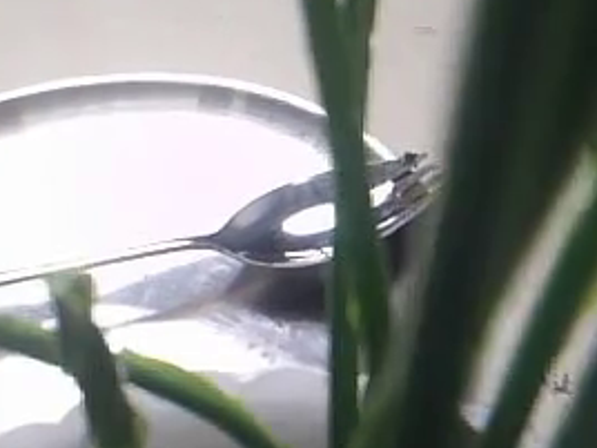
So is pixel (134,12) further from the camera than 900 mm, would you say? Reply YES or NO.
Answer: NO
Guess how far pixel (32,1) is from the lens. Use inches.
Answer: 20.4 in, roughly.
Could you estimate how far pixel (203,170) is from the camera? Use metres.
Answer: It's 0.379 m away.
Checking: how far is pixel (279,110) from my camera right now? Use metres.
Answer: 0.399 m from the camera.
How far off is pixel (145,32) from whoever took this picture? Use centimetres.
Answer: It's about 48.7 cm away.
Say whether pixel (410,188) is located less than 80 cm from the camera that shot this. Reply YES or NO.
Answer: YES
